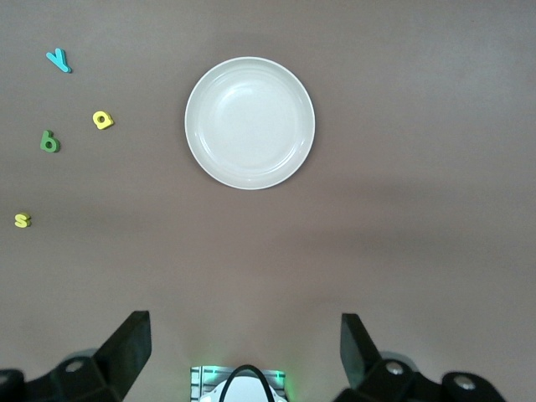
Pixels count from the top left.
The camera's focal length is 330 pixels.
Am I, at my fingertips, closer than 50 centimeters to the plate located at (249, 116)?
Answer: Yes.
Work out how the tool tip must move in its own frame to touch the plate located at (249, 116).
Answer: 1.7 centimeters to the left, 15.3 centimeters up, 36.6 centimeters forward.
